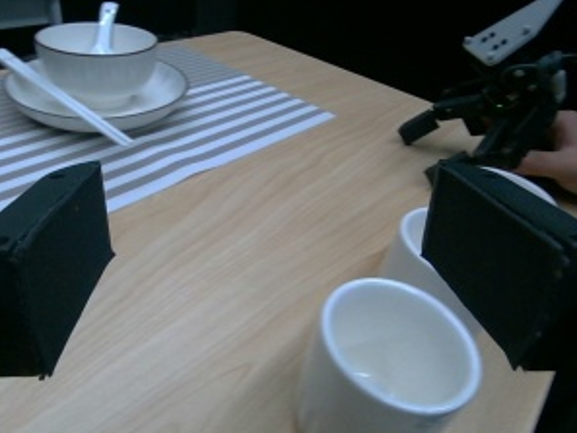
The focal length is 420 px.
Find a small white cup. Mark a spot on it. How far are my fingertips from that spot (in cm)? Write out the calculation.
Where the fingertips would meet: pixel (261, 181), depth: about 10.8 cm
Small white cup: pixel (393, 369), depth: about 21.3 cm
Ahead = object depth - fingertip depth = 21.3 - 10.8 = 10.5 cm
Right of the fingertips: about 7.2 cm
Down from the fingertips: about 9.1 cm
Straight-line distance = sqrt(ahead^2 + right^2 + down^2) = sqrt(10.5^2 + 7.2^2 + 9.1^2) = 15.6 cm
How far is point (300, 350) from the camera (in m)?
0.242
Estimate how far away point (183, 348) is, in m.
0.234
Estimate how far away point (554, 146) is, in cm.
40.2
